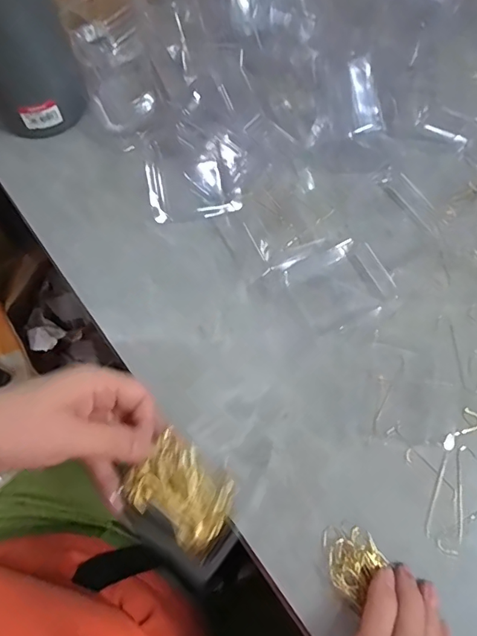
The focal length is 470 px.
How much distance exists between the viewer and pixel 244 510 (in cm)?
32.7

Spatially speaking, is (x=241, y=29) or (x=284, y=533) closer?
(x=284, y=533)

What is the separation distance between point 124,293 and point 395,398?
229mm

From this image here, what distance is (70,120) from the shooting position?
43.5cm

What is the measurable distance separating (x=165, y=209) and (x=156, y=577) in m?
0.32

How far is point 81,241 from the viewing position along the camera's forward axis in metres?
0.41

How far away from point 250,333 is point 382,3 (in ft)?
1.12

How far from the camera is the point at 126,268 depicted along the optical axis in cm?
39.9

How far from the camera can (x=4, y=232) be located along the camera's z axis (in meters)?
0.72

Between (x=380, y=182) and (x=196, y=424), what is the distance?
263 mm

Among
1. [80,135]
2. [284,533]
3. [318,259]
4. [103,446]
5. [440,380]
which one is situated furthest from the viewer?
[80,135]

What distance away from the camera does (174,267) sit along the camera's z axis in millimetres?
395

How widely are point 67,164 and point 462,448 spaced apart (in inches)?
15.84

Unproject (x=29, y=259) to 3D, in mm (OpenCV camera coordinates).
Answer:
(-299, -84, 679)

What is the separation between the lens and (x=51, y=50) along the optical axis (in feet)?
1.27

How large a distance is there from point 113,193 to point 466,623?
416mm

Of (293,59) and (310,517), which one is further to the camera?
(293,59)

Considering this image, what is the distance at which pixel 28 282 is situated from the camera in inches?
26.53

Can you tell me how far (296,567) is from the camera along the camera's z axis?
1.036 feet

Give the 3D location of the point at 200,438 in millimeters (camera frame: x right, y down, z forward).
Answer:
(-28, 87, 344)

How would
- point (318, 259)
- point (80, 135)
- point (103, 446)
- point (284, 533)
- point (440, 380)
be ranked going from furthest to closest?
point (80, 135) → point (318, 259) → point (440, 380) → point (284, 533) → point (103, 446)

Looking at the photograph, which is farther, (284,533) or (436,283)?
(436,283)

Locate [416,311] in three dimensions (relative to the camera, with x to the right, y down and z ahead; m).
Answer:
(0.142, -0.006, 0.377)
